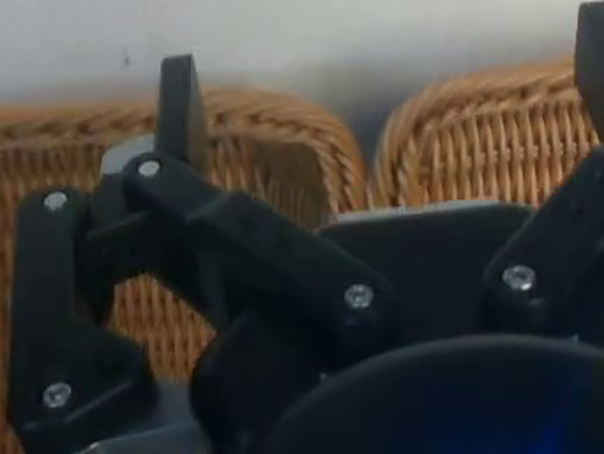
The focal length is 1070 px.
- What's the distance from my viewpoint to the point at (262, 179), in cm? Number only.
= 43.1
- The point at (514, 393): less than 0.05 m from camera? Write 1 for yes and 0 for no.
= 0
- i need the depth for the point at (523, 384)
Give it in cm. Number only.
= 11.6
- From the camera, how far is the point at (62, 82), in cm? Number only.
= 41.2
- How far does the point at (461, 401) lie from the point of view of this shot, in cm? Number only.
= 11.5
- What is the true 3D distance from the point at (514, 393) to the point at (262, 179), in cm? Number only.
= 31.9
